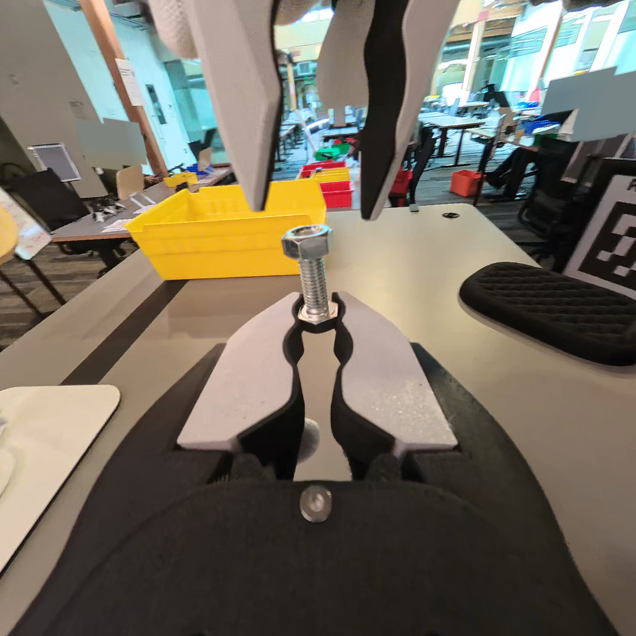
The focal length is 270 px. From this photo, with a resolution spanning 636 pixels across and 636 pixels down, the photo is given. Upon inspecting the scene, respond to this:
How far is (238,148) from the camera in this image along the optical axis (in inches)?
2.70

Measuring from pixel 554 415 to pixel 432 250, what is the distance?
1.054ft

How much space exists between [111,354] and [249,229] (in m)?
0.244

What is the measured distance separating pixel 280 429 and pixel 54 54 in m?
7.650

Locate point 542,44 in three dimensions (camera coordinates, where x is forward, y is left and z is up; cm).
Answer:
(479.6, -402.8, 490.9)

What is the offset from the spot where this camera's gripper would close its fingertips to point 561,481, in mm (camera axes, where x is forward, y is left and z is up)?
(48, -174, -127)

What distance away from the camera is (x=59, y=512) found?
0.668 ft

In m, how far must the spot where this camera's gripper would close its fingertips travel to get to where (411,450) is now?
0.093

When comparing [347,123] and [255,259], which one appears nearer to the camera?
[255,259]

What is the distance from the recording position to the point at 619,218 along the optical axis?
1.699 ft

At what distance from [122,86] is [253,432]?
4.916 m

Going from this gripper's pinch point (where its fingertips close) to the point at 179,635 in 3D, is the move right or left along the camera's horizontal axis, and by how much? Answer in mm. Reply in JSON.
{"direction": "left", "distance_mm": 19}

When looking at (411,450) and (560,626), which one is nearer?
(560,626)

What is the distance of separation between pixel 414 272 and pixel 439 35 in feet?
1.210

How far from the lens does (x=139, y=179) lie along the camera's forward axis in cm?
230.3

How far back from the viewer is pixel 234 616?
3.7 centimetres

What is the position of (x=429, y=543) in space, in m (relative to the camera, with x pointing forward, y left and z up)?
(0.044, -0.018, -0.037)

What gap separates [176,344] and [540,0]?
1852 mm

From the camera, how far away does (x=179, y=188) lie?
8.744 feet

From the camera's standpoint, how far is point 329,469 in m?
0.210

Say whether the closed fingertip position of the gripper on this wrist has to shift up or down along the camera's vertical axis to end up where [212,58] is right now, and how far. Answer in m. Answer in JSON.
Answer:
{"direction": "up", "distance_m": 0.048}

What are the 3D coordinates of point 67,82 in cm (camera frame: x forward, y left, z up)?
(470.6, 441.4, 415.1)

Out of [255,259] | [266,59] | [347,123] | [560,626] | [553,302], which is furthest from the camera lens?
[347,123]

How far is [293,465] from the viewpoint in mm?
126

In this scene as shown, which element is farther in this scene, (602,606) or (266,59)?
(602,606)

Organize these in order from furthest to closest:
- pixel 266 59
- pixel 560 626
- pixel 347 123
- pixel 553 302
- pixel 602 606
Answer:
pixel 347 123
pixel 553 302
pixel 602 606
pixel 266 59
pixel 560 626

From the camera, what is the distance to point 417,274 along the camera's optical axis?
420 millimetres
